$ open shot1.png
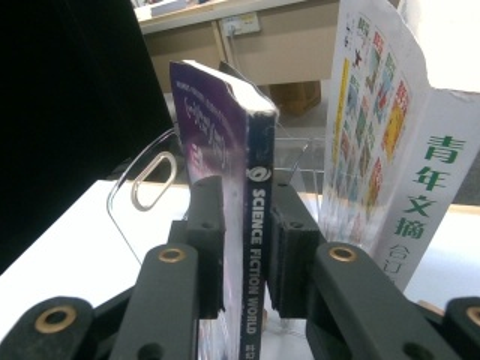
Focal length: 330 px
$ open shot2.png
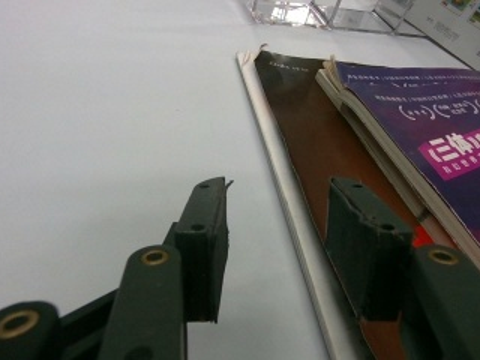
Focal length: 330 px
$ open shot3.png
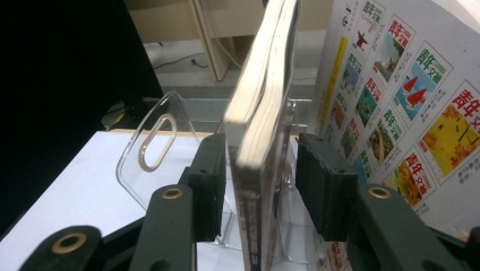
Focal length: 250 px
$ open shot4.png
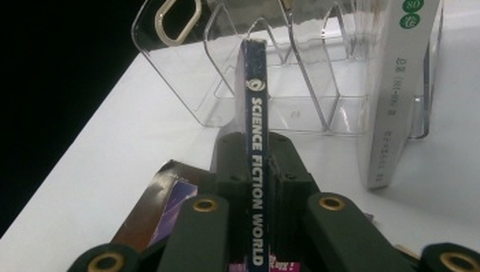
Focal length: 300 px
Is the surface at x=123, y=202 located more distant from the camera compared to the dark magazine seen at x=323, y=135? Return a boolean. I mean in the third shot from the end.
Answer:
false
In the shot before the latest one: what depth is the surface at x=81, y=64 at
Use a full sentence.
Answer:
The image puts the surface at x=81, y=64 at a depth of 1.357 metres.
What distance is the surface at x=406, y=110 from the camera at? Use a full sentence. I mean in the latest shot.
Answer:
The camera is separated from the surface at x=406, y=110 by 0.161 metres.
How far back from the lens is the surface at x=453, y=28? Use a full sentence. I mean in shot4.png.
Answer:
The depth at the surface at x=453, y=28 is 0.299 metres.
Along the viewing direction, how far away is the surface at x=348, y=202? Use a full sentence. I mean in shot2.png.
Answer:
The camera sees the surface at x=348, y=202 at a depth of 0.086 metres.
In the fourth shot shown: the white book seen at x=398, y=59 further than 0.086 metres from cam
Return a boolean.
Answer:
true
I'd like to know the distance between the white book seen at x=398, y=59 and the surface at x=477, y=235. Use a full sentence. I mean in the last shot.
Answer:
The straight-line distance between the white book seen at x=398, y=59 and the surface at x=477, y=235 is 0.131 metres.
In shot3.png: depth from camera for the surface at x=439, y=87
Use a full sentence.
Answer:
The distance from the camera to the surface at x=439, y=87 is 0.103 metres.
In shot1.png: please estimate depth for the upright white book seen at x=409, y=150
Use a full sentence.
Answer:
The upright white book seen at x=409, y=150 sits 0.106 metres from the camera.
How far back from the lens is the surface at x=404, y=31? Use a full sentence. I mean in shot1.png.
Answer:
Measured from the camera, the surface at x=404, y=31 is 0.137 metres away.
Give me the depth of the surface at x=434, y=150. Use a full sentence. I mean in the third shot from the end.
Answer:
The estimated depth of the surface at x=434, y=150 from the camera is 0.183 metres.
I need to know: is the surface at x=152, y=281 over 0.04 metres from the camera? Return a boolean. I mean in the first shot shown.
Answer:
true
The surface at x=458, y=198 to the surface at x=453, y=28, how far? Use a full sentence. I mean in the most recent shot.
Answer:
The vector from the surface at x=458, y=198 to the surface at x=453, y=28 has a length of 0.184 metres.
